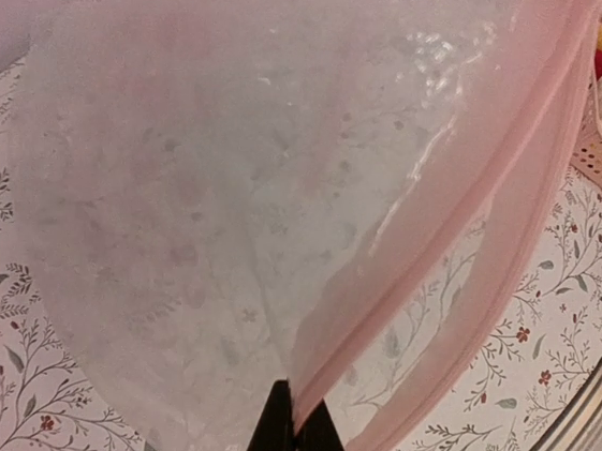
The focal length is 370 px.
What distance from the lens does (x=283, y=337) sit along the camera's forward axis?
0.977ft

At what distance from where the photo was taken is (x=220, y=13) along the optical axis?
364mm

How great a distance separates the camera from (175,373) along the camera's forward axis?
0.914 ft

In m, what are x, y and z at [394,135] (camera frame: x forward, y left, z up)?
(0.351, -0.094, 0.090)

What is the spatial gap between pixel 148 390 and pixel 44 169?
235 millimetres

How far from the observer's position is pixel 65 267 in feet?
0.935

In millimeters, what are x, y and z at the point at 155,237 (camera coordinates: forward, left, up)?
(303, 127, -11)

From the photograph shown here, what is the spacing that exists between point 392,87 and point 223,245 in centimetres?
23.8

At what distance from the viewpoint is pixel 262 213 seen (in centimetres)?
32.0

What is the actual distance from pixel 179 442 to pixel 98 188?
0.791 feet

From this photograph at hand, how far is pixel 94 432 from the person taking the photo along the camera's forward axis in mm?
255

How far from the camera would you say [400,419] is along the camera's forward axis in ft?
0.952

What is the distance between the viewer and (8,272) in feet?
0.900

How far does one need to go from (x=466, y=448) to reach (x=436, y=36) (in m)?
0.448

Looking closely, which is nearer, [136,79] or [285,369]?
[285,369]

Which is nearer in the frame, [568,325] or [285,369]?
[285,369]

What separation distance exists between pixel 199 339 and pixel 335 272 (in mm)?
130

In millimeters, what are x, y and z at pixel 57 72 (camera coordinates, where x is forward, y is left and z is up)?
(326, 277, 171)

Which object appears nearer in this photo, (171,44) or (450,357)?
(450,357)

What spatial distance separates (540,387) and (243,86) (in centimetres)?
44.9

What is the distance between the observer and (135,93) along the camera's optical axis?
0.331 metres
